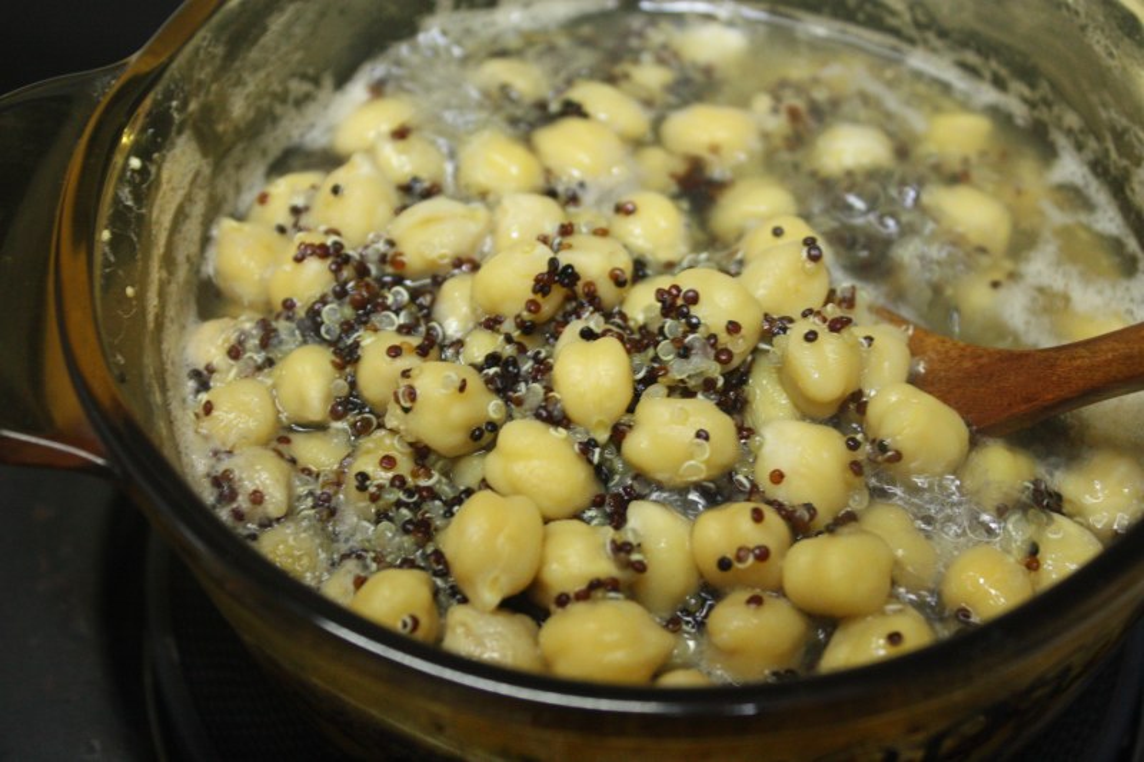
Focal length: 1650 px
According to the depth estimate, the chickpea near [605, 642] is 17 cm from the camera.
